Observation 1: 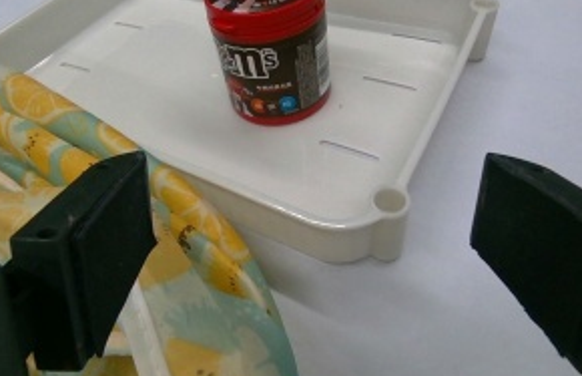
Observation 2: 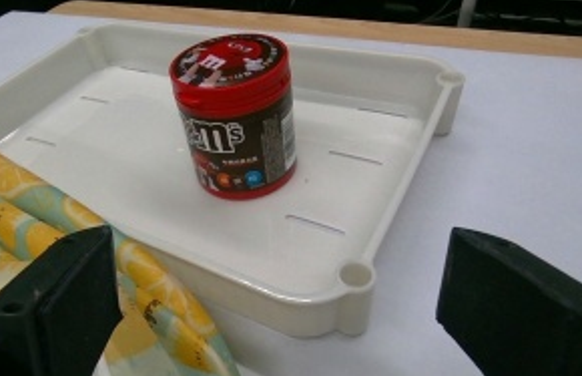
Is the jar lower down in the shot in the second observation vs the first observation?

Yes

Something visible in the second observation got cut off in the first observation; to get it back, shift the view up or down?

Up

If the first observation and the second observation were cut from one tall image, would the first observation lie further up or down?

Down

